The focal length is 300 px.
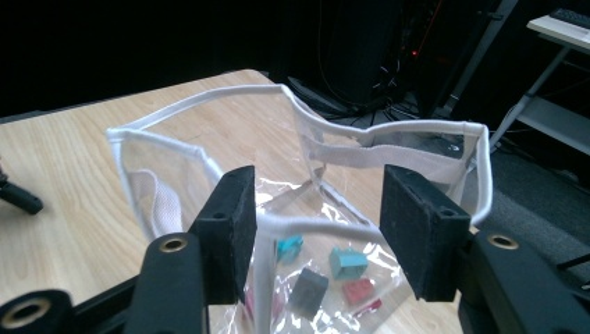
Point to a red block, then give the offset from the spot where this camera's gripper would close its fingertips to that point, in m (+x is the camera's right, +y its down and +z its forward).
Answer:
(356, 290), offset (0.060, 0.126, 0.220)

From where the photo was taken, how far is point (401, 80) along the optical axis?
80.31 inches

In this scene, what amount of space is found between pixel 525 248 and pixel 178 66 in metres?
1.558

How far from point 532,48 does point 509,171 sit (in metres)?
0.679

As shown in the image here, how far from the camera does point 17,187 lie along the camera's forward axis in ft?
1.039

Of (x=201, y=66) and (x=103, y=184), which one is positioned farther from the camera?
(x=201, y=66)

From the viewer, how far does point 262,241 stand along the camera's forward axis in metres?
0.121

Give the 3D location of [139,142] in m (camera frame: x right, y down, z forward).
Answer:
(-0.118, -0.019, 0.229)

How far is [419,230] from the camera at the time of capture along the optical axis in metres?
0.077

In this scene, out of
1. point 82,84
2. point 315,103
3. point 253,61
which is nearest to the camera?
point 82,84

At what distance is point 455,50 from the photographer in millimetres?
1516

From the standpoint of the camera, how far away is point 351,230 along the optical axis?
13.7 cm

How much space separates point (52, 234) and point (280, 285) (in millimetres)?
253

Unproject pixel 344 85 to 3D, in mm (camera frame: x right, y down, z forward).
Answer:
(286, -470, 1719)

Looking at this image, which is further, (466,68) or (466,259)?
(466,68)

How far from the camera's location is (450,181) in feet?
0.885

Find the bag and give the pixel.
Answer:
[306,173]

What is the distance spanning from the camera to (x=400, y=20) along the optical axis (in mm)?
1788

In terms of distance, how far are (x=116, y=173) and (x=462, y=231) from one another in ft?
1.407
